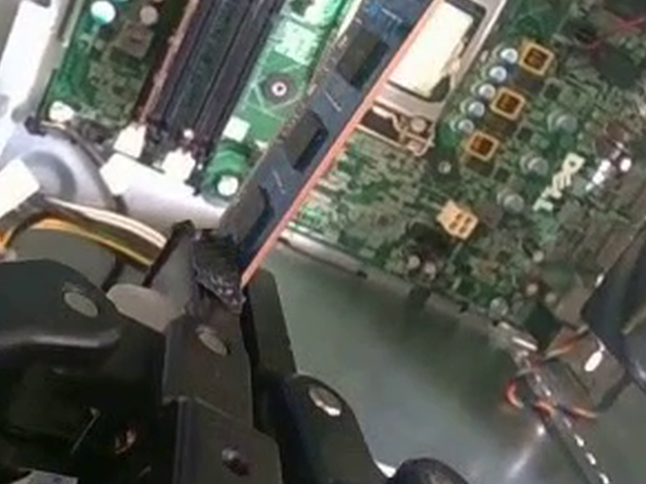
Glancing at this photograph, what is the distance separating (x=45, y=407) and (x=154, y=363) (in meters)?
0.017

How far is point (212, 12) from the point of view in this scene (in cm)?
32.6

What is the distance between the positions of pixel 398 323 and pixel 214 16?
0.141 m

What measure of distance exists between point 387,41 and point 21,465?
92 mm

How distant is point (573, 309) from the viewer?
373mm

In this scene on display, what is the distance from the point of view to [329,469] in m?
0.106

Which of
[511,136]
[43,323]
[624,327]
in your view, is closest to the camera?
[43,323]

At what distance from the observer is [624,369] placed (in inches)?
12.38

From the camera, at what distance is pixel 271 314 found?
146 mm

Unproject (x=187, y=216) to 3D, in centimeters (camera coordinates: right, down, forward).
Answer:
(-5.8, -1.1, 37.3)

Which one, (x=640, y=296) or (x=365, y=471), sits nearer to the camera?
(x=365, y=471)

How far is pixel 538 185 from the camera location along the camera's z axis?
0.380m

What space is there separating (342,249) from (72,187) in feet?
0.385

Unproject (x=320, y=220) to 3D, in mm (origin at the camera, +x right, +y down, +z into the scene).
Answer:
(-2, -8, 372)

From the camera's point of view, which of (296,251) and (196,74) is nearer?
(196,74)

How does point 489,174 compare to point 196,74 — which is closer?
point 196,74

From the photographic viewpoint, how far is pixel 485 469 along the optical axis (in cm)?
28.0

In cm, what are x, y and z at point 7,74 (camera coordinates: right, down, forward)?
(-12.2, -6.6, 33.5)

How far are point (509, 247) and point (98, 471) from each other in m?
0.303

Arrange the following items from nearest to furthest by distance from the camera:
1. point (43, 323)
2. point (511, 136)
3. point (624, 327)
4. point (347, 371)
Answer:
point (43, 323) → point (347, 371) → point (624, 327) → point (511, 136)

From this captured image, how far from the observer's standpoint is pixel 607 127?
374 mm

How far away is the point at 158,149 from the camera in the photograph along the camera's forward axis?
13.27 inches

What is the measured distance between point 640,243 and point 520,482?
104mm
